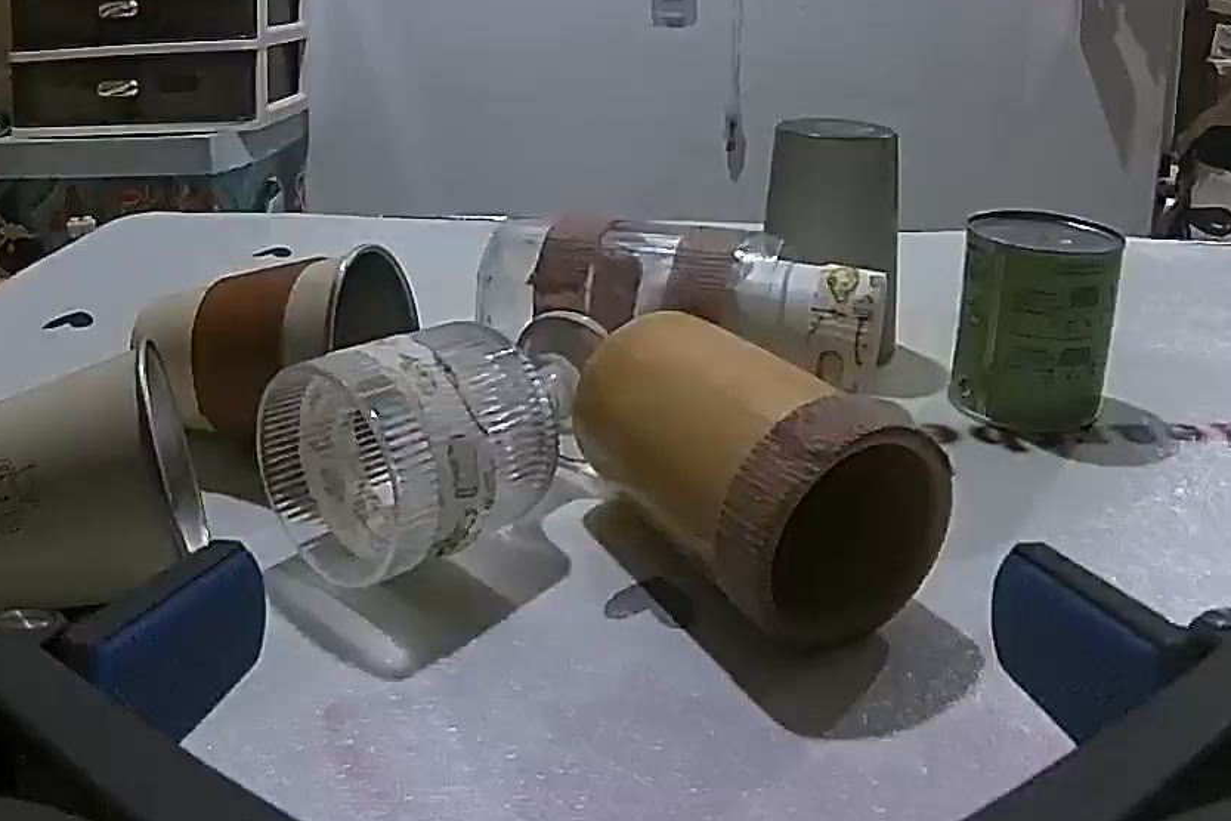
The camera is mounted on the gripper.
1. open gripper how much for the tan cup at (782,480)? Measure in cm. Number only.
6.6
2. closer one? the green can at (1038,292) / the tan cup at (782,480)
tan cup
